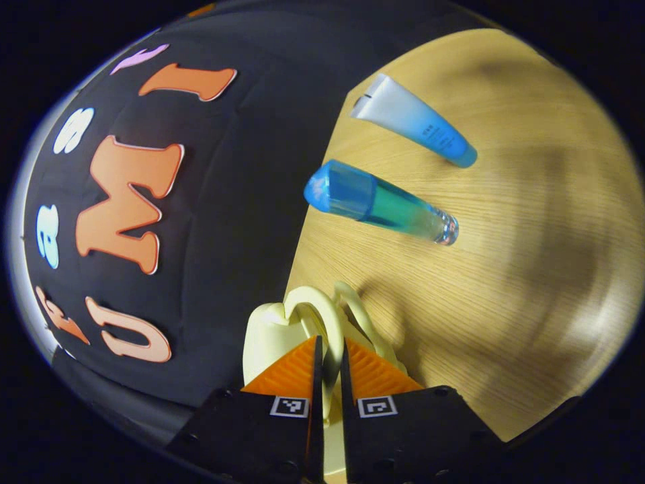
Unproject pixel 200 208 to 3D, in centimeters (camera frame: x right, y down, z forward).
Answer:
(-34.0, -10.6, 52.5)

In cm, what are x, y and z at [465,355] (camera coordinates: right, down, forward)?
(15.3, 13.8, 16.3)

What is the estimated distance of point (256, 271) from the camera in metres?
0.650

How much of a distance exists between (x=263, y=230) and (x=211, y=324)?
40.1cm

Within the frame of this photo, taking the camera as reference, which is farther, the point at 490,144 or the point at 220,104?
the point at 220,104

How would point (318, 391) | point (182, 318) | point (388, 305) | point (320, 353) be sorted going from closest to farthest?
point (318, 391)
point (320, 353)
point (388, 305)
point (182, 318)

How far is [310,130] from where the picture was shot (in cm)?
61.4

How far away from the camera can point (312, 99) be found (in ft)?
1.914

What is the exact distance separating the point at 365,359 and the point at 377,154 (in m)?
0.436

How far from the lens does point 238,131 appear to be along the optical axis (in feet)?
1.677

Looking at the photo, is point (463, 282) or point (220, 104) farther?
point (220, 104)

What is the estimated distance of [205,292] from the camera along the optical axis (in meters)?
0.575

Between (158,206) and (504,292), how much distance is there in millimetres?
721

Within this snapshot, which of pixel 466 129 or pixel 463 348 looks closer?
pixel 463 348

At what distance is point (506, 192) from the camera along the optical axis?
162 millimetres

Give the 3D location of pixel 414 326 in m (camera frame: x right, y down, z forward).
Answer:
(0.118, 0.124, 0.241)

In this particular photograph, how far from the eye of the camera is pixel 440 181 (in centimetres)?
25.6

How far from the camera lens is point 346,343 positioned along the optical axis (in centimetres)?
13.0

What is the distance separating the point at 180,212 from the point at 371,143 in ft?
1.761

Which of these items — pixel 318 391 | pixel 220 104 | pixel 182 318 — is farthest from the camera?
pixel 182 318

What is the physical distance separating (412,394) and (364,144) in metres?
0.546

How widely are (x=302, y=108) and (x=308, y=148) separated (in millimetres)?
167

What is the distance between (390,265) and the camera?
31.9 centimetres
